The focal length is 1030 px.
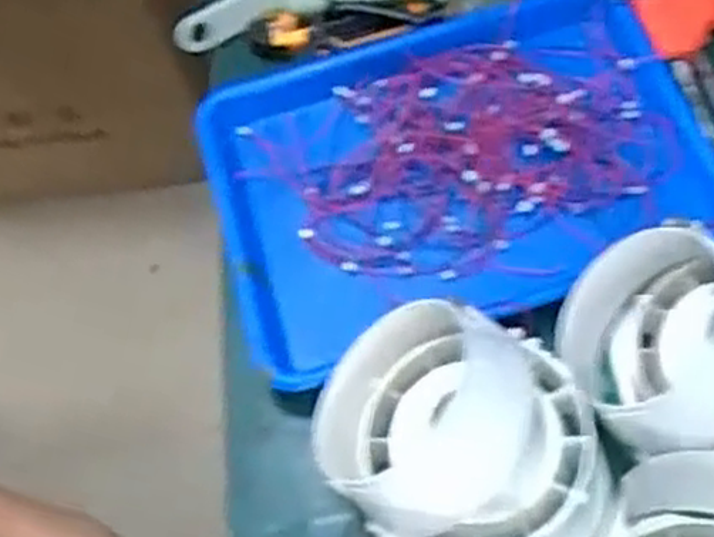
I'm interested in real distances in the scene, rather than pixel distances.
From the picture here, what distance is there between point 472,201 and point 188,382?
1.034 metres

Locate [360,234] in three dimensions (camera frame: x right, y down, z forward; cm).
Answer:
(0.3, -2.4, 71.5)

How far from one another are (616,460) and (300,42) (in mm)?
405

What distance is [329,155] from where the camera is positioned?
2.471ft

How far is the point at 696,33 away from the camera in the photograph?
0.750 meters

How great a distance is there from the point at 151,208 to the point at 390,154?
3.148ft

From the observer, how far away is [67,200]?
64.96 inches

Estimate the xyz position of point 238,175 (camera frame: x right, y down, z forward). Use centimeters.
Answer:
(-8.3, -6.6, 73.6)

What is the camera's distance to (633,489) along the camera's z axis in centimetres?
56.6

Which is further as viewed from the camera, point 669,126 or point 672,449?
point 669,126

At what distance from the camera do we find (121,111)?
58.91 inches

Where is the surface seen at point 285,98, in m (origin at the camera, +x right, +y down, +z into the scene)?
(-0.054, -0.128, 0.779)

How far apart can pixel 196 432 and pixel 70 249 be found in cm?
34.5

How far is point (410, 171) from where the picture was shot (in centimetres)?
73.2

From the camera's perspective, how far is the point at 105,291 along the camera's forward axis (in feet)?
5.456

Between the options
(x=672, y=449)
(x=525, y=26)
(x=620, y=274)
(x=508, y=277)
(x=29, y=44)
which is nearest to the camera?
(x=672, y=449)

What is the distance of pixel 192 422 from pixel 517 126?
41.39 inches

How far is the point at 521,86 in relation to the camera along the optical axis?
0.750m

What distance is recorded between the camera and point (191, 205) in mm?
1633

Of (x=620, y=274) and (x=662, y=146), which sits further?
(x=662, y=146)

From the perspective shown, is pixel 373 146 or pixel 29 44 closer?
pixel 373 146

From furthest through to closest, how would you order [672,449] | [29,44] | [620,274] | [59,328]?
[59,328] > [29,44] > [620,274] > [672,449]

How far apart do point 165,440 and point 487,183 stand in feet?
3.488
